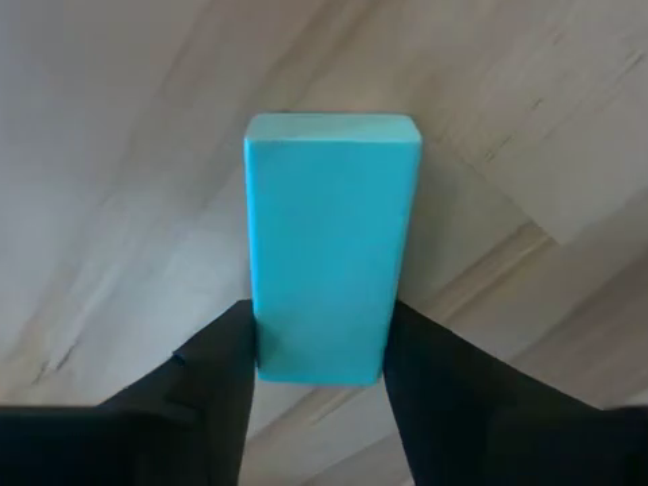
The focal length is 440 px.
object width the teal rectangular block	2.9 cm
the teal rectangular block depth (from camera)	7.5 cm
